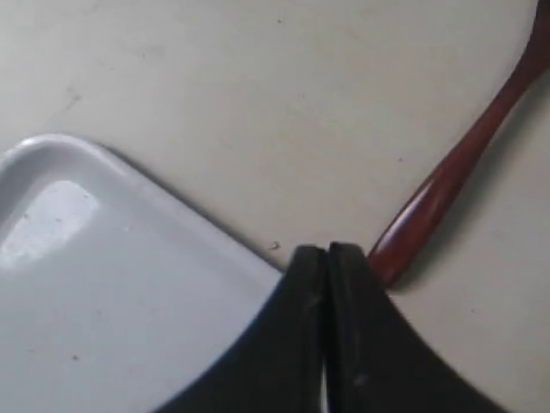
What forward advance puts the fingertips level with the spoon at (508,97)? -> 117 mm from the fingertips.
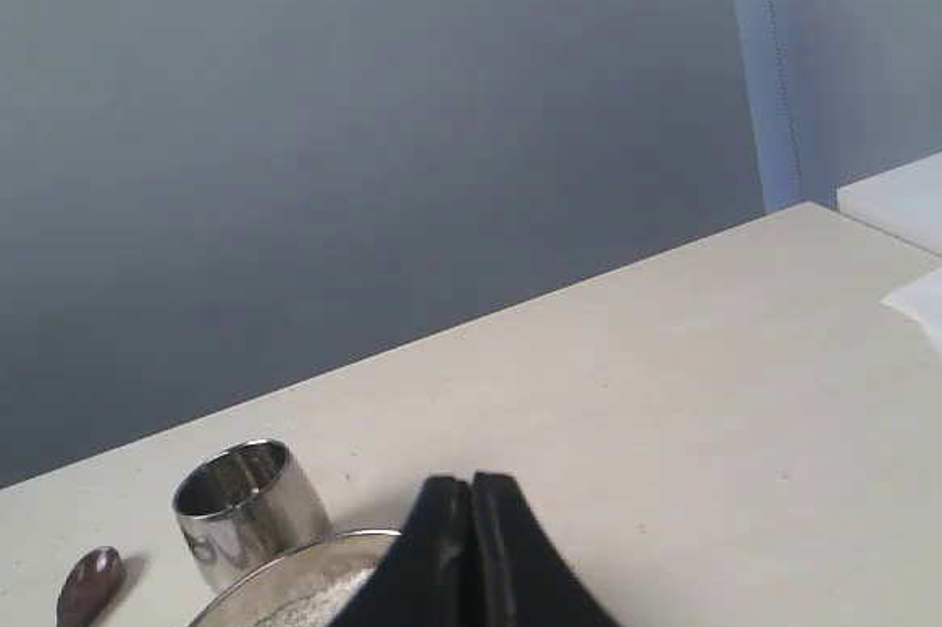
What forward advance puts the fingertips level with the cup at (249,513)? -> 255 mm from the fingertips.
